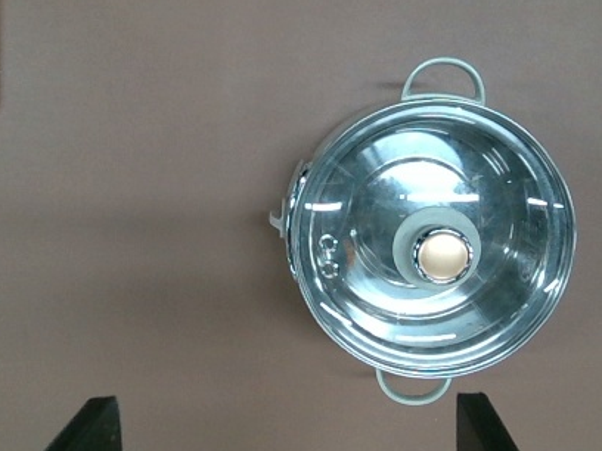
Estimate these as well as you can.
The approach depth from the fingertips to the pot at [437, 258] is about 26.4 cm.
For alignment with the pot at [437, 258], the direction of travel is right.
